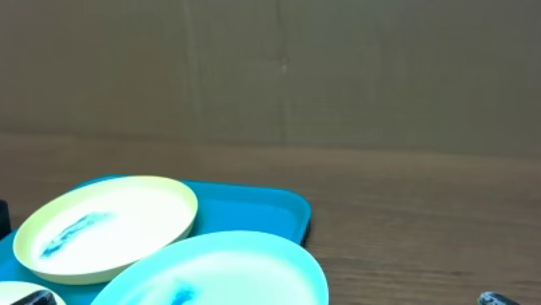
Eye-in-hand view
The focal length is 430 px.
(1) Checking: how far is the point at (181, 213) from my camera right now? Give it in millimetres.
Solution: approximately 472 mm
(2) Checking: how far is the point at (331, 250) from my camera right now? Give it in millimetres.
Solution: approximately 410 mm
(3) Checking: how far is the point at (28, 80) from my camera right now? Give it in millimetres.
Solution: approximately 745 mm
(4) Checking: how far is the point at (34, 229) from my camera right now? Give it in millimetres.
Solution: approximately 448 mm
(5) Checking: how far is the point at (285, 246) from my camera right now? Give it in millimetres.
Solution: approximately 365 mm
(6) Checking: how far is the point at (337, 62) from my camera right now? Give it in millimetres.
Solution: approximately 579 mm
